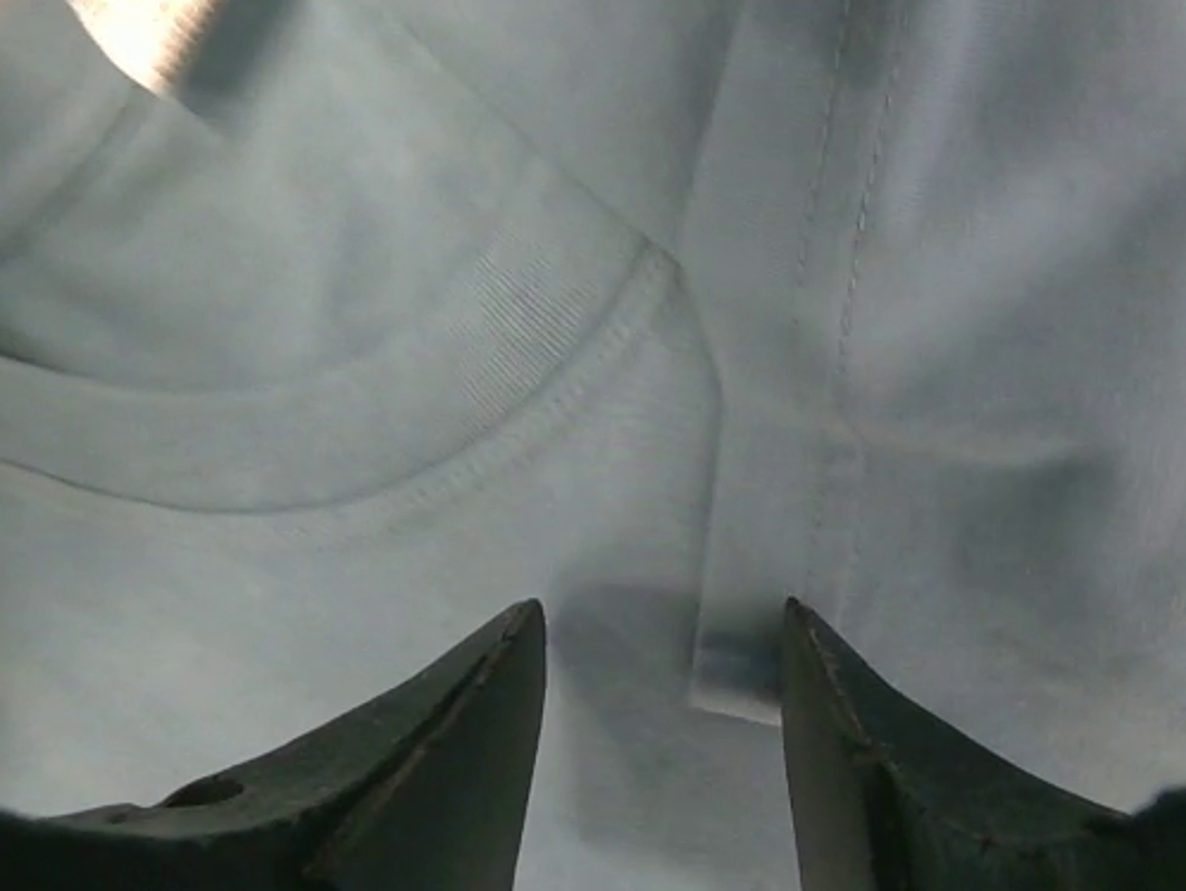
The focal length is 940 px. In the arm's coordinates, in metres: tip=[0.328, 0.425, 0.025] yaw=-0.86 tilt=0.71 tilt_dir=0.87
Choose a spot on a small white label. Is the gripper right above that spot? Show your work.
Small white label: at (146, 3)
Where the gripper would land: (667, 616)
Offset right in the picture: about -0.071 m
Offset up in the picture: about 0.093 m
Picture right, in the arm's axes = (cos(yaw), sin(yaw)) = (cos(-0.86), sin(-0.86)) = (0.652, -0.758)
Picture up, in the arm's axes = (-sin(yaw), cos(yaw)) = (0.758, 0.652)
Move = offset right * picture right + offset up * picture up = -0.071 * (0.652, -0.758) + 0.093 * (0.758, 0.652) = (0.024, 0.114) m
Target = tip + move = (0.328, 0.425) + (0.024, 0.114) = (0.352, 0.539) m
Distance to move = sqrt(0.024^2 + 0.114^2) = 0.116 m
Lined up (within 0.02 m)? 0.116 >= 0.02, so no
